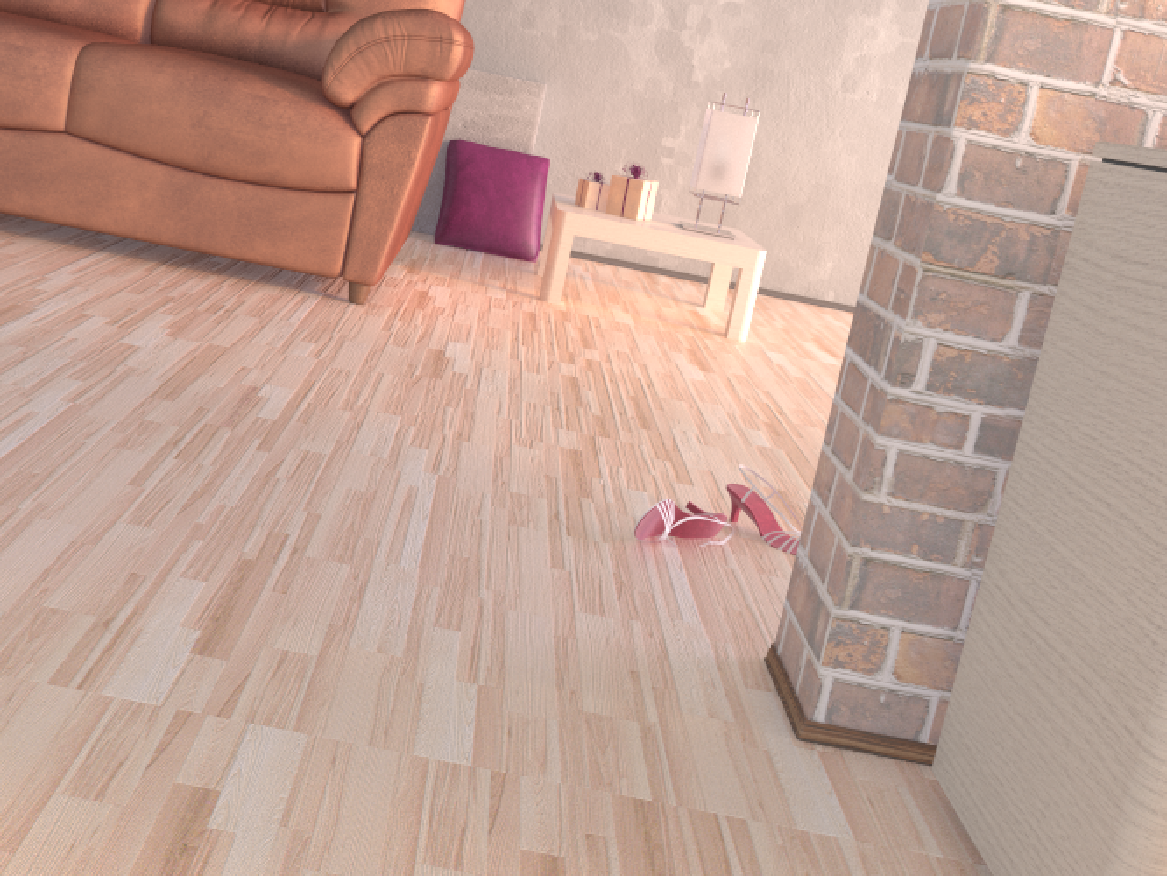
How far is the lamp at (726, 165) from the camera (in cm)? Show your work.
Endpoints: (725, 95), (694, 232)
Actual size ≈ 37.6 cm
Size in the image = sqrt((725 - 694)^2 + (232 - 95)^2) = 140 px
Focal length ≈ 1550 px
Depth = focal length * actual size / size in the image = 1550 * 37.6 / 140 = 416.3 cm
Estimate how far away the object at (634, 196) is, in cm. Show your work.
Endpoints: (639, 166), (626, 217)
Actual size ≈ 14.0 cm
Size in the image = sqrt((639 - 626)^2 + (217 - 166)^2) = 53 px
Depth = focal length * actual size / size in the image = 1550 * 14.0 / 53 = 409.4 cm
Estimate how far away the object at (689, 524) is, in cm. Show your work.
Endpoints: (636, 524), (732, 529)
Actual size ≈ 12.8 cm
Size in the image = sqrt((732 - 636)^2 + (529 - 524)^2) = 96 px
Depth = focal length * actual size / size in the image = 1550 * 12.8 / 96 = 206.7 cm
